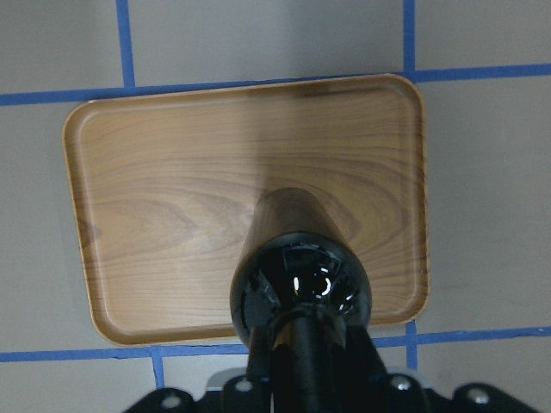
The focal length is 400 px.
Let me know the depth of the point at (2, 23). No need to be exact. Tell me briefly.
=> The distance from the camera to the point at (2, 23) is 34 cm.
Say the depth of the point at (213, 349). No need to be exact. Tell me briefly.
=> In this image, the depth of the point at (213, 349) is roughly 38 cm.
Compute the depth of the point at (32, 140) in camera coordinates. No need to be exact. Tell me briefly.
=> In camera coordinates, the point at (32, 140) has a depth of 35 cm.
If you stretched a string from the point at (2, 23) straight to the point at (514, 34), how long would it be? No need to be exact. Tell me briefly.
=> The distance separating the point at (2, 23) and the point at (514, 34) is roughly 44 cm.
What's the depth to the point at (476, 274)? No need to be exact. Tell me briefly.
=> The estimated depth of the point at (476, 274) from the camera is 37 cm.
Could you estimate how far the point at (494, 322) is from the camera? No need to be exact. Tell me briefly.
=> The estimated depth of the point at (494, 322) from the camera is 38 cm.
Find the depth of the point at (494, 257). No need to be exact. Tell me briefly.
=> From where the picture was taken, the point at (494, 257) is about 37 cm away.
